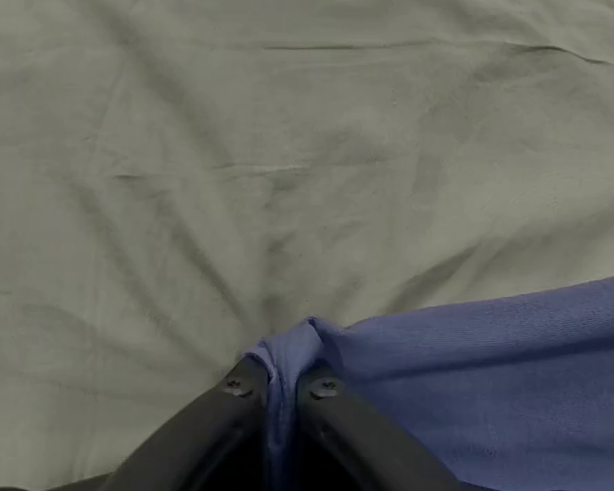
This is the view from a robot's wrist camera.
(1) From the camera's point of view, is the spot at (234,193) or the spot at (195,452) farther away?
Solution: the spot at (234,193)
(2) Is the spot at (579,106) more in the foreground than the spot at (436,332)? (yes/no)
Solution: no
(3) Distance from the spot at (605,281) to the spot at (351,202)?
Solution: about 3.4 inches
